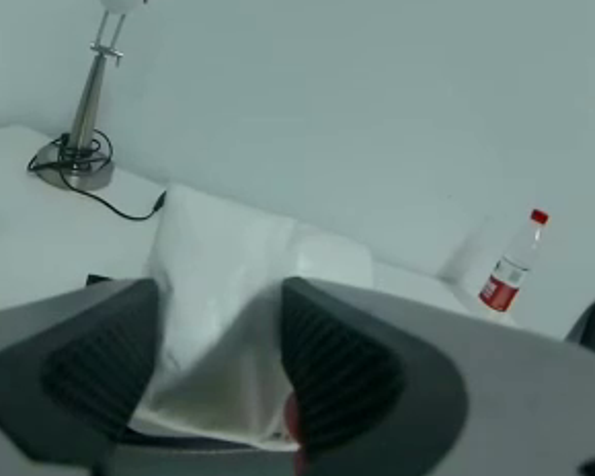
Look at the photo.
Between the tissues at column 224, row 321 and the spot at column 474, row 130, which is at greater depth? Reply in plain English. That would be the spot at column 474, row 130.
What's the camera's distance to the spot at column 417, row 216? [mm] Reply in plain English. 657 millimetres from the camera.
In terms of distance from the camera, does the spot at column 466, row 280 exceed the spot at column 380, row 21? yes
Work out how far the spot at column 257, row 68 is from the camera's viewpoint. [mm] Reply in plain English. The spot at column 257, row 68 sits about 524 millimetres away.
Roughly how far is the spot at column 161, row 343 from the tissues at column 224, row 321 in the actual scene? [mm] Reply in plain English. Best guess: 26 millimetres.
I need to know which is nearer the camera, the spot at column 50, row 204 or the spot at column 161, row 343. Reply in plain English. The spot at column 161, row 343 is nearer the lens.
